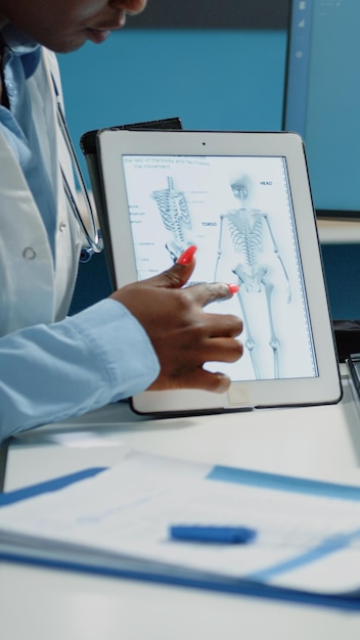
depth at the tablet bezel at (306, 247) - 135 cm
the stethoscope at (73, 202) z distance from camera - 147 cm
closer to camera (the point at (289, 249) vs the point at (108, 477)) - the point at (108, 477)
far object the point at (159, 533) vs the tablet screen at (230, 248) - the tablet screen at (230, 248)
camera-to-point at (326, 371) distance - 132 cm
line length the stethoscope at (73, 202) to the point at (289, 249) - 25 cm
